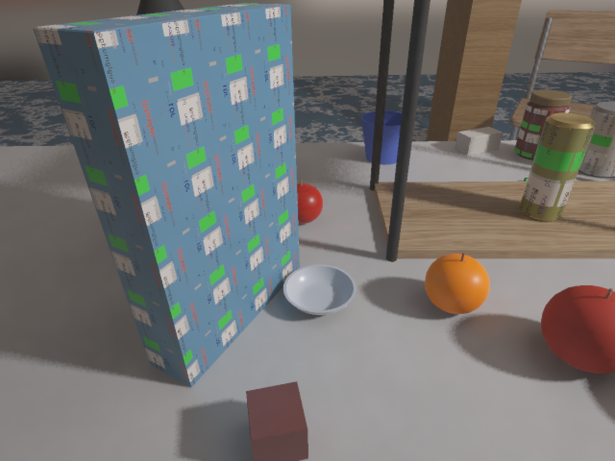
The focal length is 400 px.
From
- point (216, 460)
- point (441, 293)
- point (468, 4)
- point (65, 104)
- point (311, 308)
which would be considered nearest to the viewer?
point (65, 104)

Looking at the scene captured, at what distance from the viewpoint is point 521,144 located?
74.9 cm

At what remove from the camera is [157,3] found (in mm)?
376

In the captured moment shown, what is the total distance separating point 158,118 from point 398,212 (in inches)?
11.49

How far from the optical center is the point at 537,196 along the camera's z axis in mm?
531

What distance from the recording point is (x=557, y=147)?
1.610 ft

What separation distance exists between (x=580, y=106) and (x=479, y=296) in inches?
78.32

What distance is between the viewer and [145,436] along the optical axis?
0.315 meters

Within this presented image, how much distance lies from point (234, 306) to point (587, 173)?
649 millimetres

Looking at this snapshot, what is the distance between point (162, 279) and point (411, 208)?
39.4 cm

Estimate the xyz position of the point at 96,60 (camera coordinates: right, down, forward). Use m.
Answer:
(-0.109, -0.087, 0.208)

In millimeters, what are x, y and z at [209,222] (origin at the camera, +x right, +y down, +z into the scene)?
(-76, -6, 315)

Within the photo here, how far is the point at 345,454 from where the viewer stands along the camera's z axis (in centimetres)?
30.0

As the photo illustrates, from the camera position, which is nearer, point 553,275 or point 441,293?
point 441,293

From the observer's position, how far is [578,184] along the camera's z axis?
2.082 feet

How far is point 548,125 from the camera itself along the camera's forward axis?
1.624 feet

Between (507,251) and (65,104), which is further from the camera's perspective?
(507,251)

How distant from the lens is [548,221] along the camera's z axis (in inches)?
21.42

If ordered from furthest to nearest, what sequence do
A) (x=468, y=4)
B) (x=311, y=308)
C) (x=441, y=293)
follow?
(x=468, y=4)
(x=311, y=308)
(x=441, y=293)

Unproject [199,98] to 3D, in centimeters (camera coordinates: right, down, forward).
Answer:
(-7.3, -8.9, 27.2)

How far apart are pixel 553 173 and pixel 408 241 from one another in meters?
0.200

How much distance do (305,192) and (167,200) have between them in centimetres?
29.0

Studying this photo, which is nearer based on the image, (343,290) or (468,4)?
(343,290)
